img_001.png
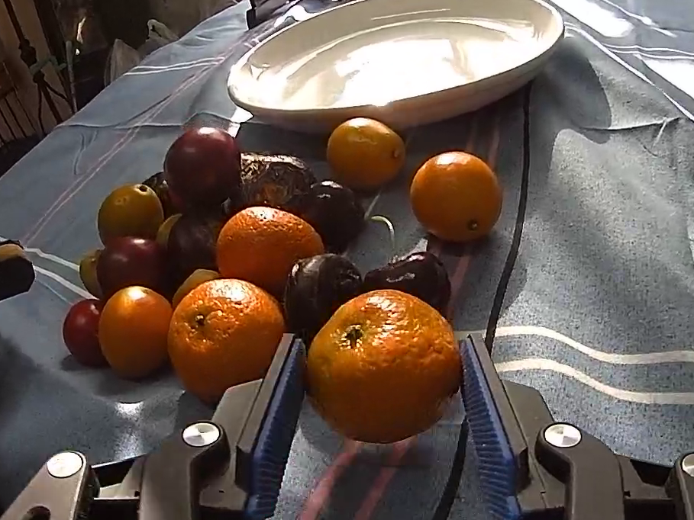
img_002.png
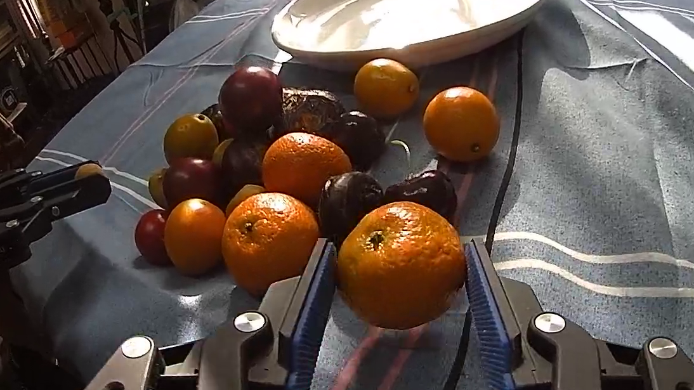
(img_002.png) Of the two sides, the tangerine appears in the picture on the right.
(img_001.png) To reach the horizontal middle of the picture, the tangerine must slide left.
